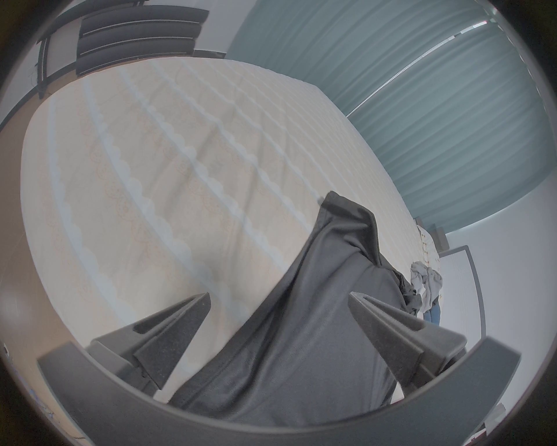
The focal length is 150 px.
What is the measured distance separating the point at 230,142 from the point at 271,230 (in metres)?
0.143

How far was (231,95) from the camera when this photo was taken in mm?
251

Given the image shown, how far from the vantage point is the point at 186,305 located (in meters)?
0.070

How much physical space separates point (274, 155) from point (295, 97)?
1.360ft

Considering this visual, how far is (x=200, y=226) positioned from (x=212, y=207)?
0.026 m

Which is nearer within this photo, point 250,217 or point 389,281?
point 250,217

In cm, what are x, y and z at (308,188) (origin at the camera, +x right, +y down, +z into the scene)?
(5.6, -6.0, 26.6)

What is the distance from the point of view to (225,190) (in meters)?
0.173

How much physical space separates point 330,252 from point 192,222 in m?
0.190

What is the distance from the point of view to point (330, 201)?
0.251 m

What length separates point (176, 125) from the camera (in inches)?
6.30

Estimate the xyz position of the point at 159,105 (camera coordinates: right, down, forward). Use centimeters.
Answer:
(-17.8, -17.6, 15.2)

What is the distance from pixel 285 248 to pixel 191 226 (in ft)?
0.374

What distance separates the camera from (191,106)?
0.604ft

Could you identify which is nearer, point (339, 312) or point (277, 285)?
point (277, 285)

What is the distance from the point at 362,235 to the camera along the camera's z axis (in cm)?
27.0

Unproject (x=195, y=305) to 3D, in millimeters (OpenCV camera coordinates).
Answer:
(-48, 49, 74)

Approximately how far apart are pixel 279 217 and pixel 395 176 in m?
1.603

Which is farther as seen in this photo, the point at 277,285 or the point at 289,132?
the point at 289,132

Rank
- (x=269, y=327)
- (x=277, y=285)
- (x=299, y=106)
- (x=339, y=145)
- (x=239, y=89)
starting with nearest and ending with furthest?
(x=269, y=327) → (x=277, y=285) → (x=239, y=89) → (x=299, y=106) → (x=339, y=145)

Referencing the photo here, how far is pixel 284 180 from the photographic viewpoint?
23.7cm

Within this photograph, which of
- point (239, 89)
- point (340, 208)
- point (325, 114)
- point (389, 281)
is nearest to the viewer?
point (340, 208)

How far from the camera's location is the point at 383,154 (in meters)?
1.162
